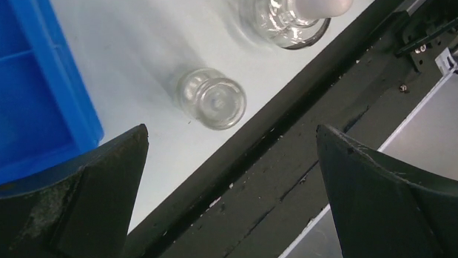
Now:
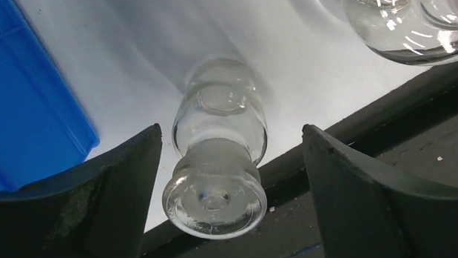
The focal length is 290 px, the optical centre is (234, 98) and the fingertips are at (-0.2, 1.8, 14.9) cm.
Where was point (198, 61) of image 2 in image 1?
[180, 70]
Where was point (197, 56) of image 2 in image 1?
[179, 67]
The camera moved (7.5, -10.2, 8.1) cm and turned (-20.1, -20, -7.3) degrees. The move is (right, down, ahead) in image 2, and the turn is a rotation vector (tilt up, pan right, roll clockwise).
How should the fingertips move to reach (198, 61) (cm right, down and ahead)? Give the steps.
In image 1: (180, 70)
Lens distortion: small
Corrected for the turn = (180, 70) rotated by (20.1, 20, 7.3) degrees = (294, -42)
Disparity in y = -42 - 61 = -103 px
Pixels from centre = -42 - 98 = -140 px
Depth = (focal length × move down - pixels from centre × move ahead) / disparity = (290 × (-10.2) - (-140) × 8.1) / (-103) = (-2958 - (-1134)) / (-103) = -1824 / (-103) = 17.7 cm
Right of the camera = (x - centre x) × depth / focal length = (198 - 234) × 17.7 / 290 = -2.2 cm
Down from the camera = (y - centre y) × depth / focal length = (61 - 98) × 17.7 / 290 = -2.3 cm
Offset = (right, down, depth) - fingertips = (-2.2, -2.3, 17.7) - (-0.2, 1.8, 14.9) = (-2.0, -4.1, 2.8) cm
Would closing now pinch that exact spot? no
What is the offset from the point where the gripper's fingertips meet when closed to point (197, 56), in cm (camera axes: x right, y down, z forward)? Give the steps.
In image 1: (179, 67)
Lens distortion: small
Corrected for the turn = (179, 67) rotated by (20.1, 20, 7.3) degrees = (294, -46)
Disparity in y = -46 - 56 = -102 px
Pixels from centre = -46 - 98 = -144 px
Depth = (focal length × move down - pixels from centre × move ahead) / disparity = (290 × (-10.2) - (-144) × 8.1) / (-102) = (-2958 - (-1166.4)) / (-102) = -1791.6 / (-102) = 17.6 cm
Right of the camera = (x - centre x) × depth / focal length = (197 - 234) × 17.6 / 290 = -2.2 cm
Down from the camera = (y - centre y) × depth / focal length = (56 - 98) × 17.6 / 290 = -2.5 cm
Offset = (right, down, depth) - fingertips = (-2.2, -2.5, 17.6) - (-0.2, 1.8, 14.9) = (-2.0, -4.3, 2.7) cm
Would closing now pinch that exact spot? no
